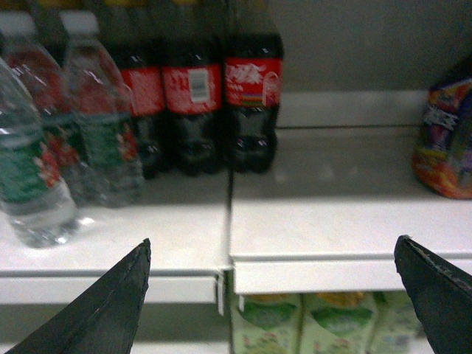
Right or left: which direction should I push the colourful packet near (446, 141) to widen its gap from the photo's centre line? Right
Which image half, right or left, should the arm drop a lid in so it shares a side with the colourful packet near (446, 141)? Right
